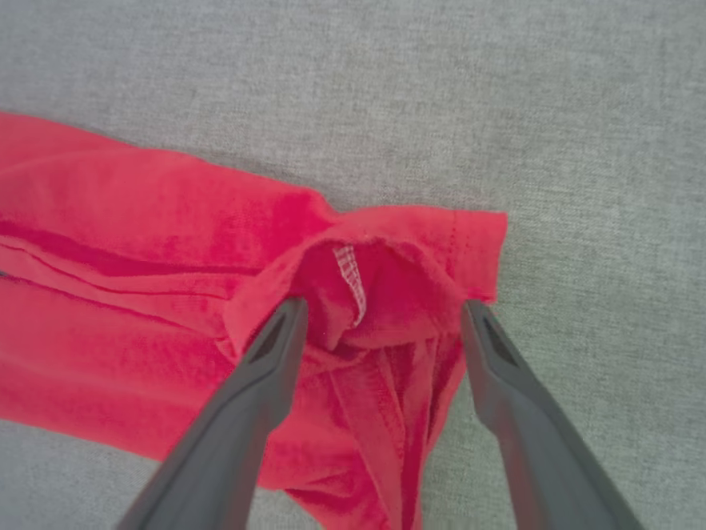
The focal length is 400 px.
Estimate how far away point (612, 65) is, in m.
0.143
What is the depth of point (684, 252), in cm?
13.2
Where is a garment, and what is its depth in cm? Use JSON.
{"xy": [149, 246], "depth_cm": 15.2}
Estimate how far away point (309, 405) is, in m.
0.136
